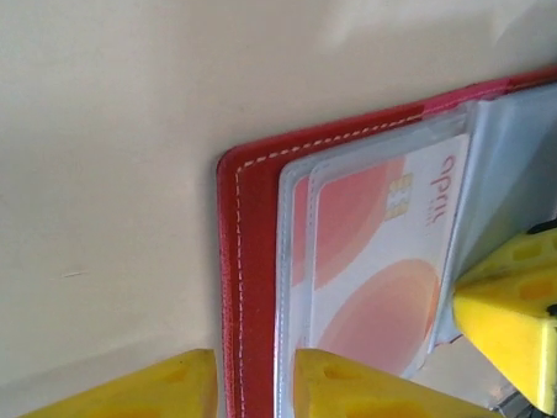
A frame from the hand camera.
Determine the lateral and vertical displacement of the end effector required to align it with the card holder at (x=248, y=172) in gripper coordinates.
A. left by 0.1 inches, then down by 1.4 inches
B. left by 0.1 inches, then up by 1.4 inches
B
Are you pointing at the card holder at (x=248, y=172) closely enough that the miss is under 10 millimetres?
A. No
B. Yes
A
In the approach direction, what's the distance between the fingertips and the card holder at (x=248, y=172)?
0.7 inches
